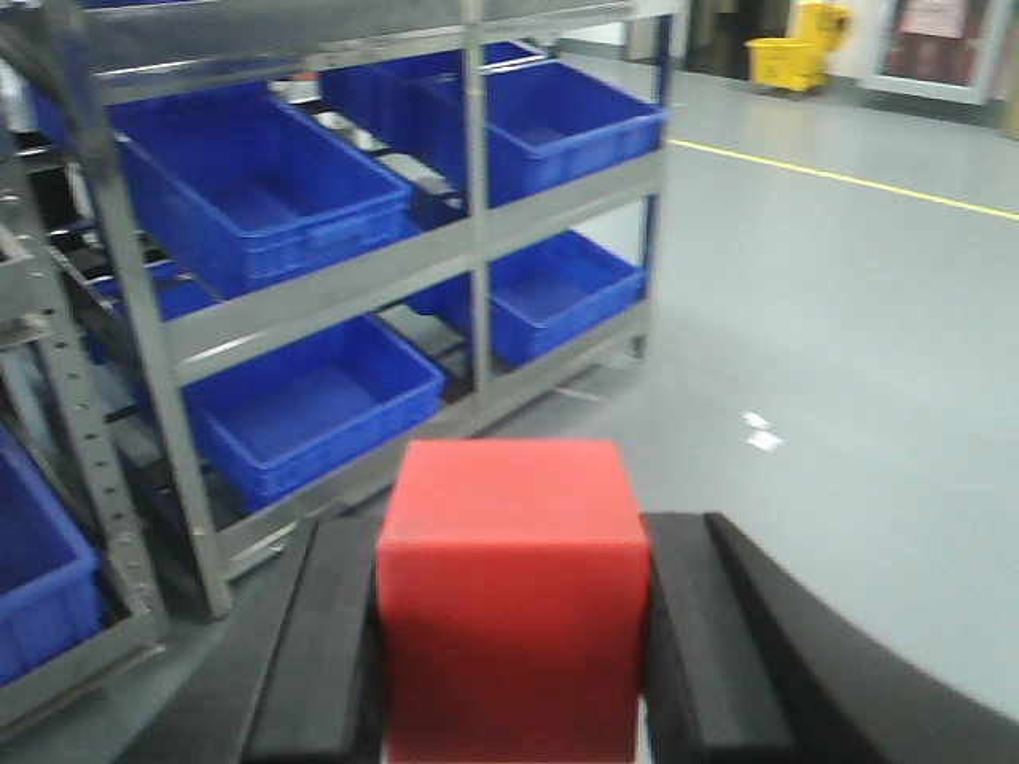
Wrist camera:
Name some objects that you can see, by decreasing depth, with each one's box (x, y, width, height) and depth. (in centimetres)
- blue plastic bin: [408, 231, 237, 135]; 202.6 cm
- blue plastic bin: [416, 60, 250, 145]; 190.2 cm
- blue plastic bin: [320, 41, 226, 113]; 169.0 cm
- blue plastic bin: [185, 317, 258, 194]; 160.3 cm
- blue plastic bin: [121, 96, 288, 202]; 158.7 cm
- blue plastic bin: [0, 427, 102, 259]; 108.9 cm
- gray metal shelf: [0, 131, 166, 608]; 100.6 cm
- gray metal shelf: [0, 0, 678, 616]; 91.4 cm

